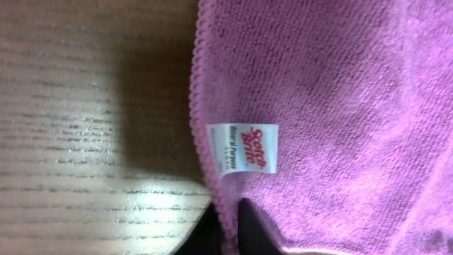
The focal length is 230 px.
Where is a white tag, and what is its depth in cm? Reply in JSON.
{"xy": [243, 142], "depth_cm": 9.6}
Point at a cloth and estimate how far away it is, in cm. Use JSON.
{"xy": [330, 68], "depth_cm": 9.1}
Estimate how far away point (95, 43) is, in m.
0.074
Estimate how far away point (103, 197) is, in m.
0.094
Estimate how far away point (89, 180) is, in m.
0.090
